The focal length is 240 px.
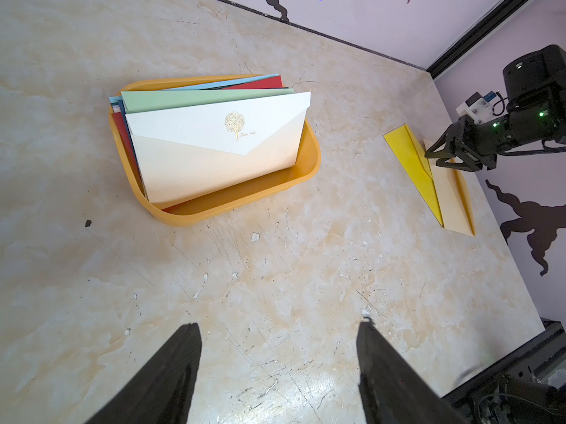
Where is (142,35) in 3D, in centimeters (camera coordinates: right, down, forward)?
(-21.5, -25.4, 34.5)

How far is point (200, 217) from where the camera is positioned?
242 mm

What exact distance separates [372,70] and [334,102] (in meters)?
0.210

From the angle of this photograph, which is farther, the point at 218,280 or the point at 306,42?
the point at 306,42

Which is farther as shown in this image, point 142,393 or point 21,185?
point 21,185

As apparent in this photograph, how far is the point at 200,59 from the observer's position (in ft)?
1.244

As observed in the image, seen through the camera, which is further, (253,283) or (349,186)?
(349,186)

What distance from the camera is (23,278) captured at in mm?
214

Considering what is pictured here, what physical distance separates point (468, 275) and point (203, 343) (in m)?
0.531

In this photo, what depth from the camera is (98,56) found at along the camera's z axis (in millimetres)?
305

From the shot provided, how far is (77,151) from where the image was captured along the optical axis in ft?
0.861

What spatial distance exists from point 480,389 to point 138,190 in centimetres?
58.1

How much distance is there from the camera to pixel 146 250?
0.266 meters

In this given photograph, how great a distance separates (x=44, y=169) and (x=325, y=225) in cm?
36.4

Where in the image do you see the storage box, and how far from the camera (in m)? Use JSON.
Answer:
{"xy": [236, 205], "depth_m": 0.266}

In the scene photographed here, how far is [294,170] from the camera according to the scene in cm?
37.5

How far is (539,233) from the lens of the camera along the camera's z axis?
62.2 centimetres

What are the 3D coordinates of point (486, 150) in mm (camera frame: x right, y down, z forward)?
(372, -106, 447)
